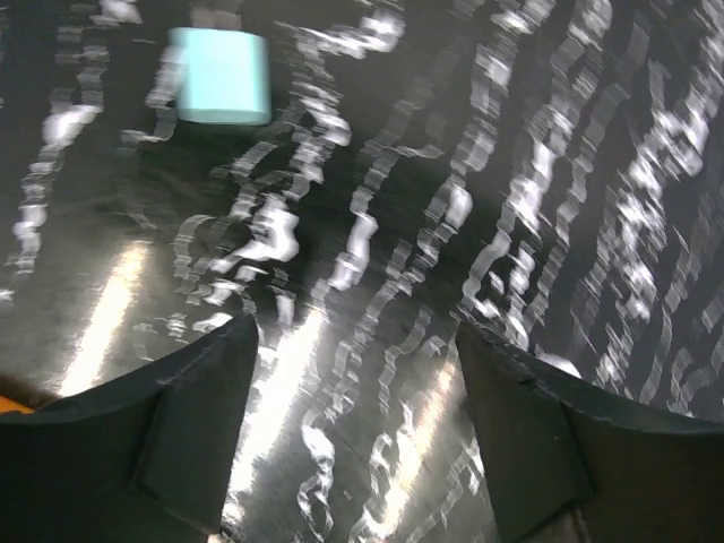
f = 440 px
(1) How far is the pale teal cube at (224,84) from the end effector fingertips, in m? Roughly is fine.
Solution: 0.17
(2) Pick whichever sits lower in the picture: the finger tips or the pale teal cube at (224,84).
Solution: the finger tips
